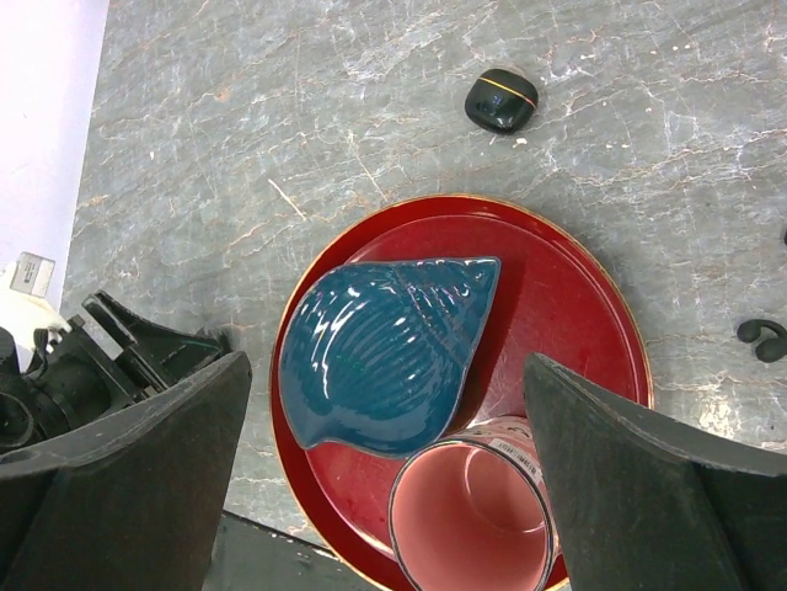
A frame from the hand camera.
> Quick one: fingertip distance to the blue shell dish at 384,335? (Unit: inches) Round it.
9in.
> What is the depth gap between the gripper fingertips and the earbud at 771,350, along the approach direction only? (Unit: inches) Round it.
3in.
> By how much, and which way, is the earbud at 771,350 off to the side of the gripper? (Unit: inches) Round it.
9in to the right.
